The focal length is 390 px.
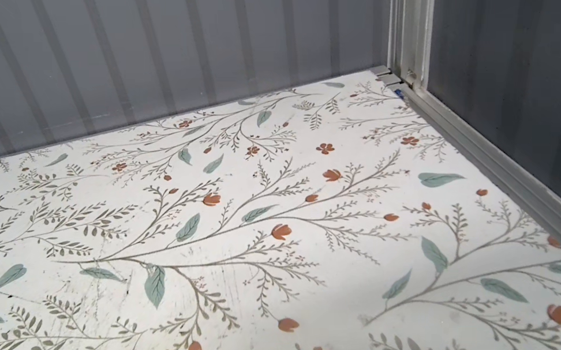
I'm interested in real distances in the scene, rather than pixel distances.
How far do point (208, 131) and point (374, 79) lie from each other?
0.203 metres

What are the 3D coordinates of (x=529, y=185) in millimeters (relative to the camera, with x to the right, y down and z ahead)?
(217, 8, 371)

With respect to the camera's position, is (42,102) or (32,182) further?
(42,102)

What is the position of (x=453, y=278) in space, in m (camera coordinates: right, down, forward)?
(0.103, 0.058, 0.251)

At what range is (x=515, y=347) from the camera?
216 millimetres

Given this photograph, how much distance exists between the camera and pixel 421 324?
23.0cm

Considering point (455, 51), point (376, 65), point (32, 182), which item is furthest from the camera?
point (376, 65)

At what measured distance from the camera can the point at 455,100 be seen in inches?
18.63

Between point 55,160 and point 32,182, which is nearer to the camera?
point 32,182

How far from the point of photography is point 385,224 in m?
0.291

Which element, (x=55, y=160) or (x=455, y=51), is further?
(x=455, y=51)

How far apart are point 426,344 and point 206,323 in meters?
0.126

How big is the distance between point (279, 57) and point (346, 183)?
0.764ft

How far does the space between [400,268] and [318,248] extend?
0.054 meters

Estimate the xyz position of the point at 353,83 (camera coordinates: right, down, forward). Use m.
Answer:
(0.082, -0.101, 0.468)

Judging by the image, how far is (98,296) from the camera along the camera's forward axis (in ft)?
0.872

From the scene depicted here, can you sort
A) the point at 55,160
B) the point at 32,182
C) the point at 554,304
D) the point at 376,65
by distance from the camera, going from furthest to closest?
the point at 376,65
the point at 55,160
the point at 32,182
the point at 554,304

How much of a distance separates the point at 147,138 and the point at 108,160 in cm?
5.1

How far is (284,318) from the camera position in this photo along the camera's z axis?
0.239 m

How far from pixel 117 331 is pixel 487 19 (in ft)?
1.333

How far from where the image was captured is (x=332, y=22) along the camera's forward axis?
0.492 meters

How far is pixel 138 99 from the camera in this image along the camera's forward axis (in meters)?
0.488

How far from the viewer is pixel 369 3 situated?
48.9cm
